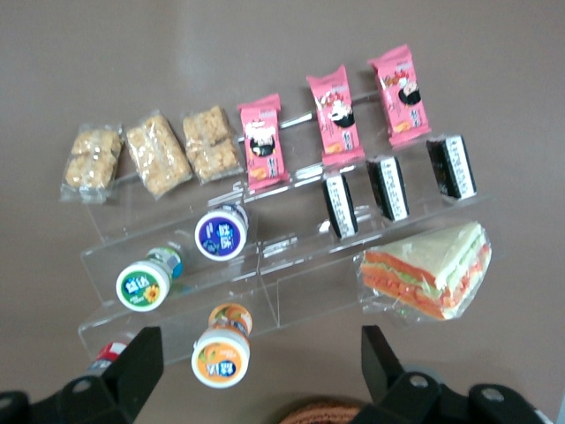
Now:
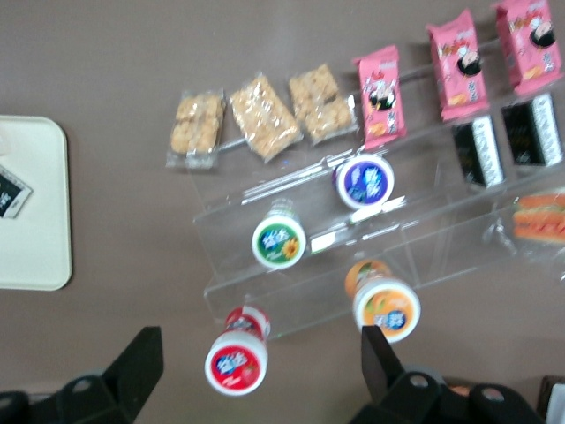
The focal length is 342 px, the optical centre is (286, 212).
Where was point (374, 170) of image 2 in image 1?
[226, 226]
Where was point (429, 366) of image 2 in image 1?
[321, 385]
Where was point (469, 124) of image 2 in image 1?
[325, 181]
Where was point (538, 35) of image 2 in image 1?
[405, 94]
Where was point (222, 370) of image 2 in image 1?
hidden
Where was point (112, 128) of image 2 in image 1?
[12, 157]
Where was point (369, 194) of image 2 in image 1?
[223, 247]
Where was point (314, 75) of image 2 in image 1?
[206, 117]
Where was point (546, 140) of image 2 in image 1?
[393, 198]
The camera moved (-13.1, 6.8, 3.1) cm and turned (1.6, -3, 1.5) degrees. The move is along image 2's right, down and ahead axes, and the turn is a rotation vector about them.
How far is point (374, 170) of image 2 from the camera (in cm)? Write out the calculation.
Match in image 1: (226, 226)
Lens distortion: small
Without the rotation = (226, 226) rotated by (-1.6, 3, -1.5) degrees = (245, 237)
Parallax in x = 245 − 374 = -129 px
Pixels from centre = 245 − 286 = -41 px
Depth = (focal length × move right − pixels from centre × move ahead) ÷ parallax = (342 × (-13.1) − (-41) × 3.1) ÷ (-129) = (-4480.2 − (-127.1)) ÷ (-129) = -4353.1 ÷ (-129) = 33.7 cm
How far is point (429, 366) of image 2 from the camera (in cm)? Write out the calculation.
Match in image 1: (321, 385)
Lens distortion: small
Without the rotation = (321, 385) rotated by (-1.6, 3, -1.5) degrees = (345, 397)
Parallax in x = 345 − 429 = -84 px
Pixels from centre = 345 − 286 = 59 px
Depth = (focal length × move right − pixels from centre × move ahead) ÷ parallax = (342 × (-13.1) − 59 × 3.1) ÷ (-84) = (-4480.2 − 182.9) ÷ (-84) = -4663.1 ÷ (-84) = 55.5 cm
